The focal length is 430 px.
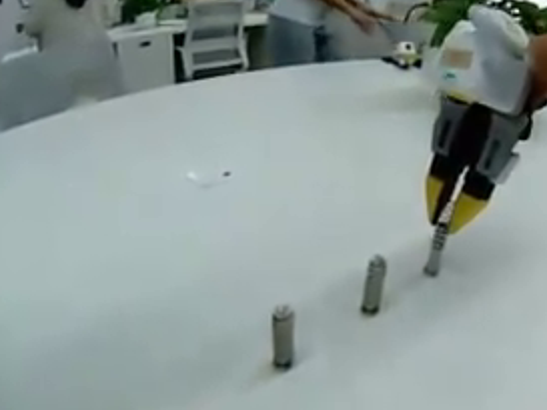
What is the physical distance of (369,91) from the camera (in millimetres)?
1044

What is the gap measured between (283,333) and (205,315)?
0.328 feet

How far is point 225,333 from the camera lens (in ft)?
1.111

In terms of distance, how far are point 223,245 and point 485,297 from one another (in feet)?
0.899

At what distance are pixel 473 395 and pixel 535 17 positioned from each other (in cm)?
78.5

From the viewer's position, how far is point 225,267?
416mm

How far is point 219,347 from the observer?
1.064 ft

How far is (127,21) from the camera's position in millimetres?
3412

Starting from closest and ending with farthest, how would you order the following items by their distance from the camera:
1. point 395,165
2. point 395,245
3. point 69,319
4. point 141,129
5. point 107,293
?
point 69,319, point 107,293, point 395,245, point 395,165, point 141,129

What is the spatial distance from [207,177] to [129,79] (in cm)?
251.0

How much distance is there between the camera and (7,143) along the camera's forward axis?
81.1cm

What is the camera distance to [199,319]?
0.352 meters

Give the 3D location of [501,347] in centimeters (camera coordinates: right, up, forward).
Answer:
(19.2, -11.9, 30.6)

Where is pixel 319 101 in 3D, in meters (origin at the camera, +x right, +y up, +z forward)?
(0.099, 0.237, 0.938)

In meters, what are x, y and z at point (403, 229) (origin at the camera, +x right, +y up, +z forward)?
(0.149, -0.027, 0.470)

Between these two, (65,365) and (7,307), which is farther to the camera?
(7,307)

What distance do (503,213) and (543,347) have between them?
244 mm

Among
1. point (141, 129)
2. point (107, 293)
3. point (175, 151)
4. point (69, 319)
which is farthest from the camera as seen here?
point (141, 129)

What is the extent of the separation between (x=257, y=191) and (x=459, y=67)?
1.093 feet

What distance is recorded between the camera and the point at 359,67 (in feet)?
4.403

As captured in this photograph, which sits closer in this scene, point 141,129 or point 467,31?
point 467,31

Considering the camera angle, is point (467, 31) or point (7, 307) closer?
point (467, 31)

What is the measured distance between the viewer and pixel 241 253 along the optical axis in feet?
1.432
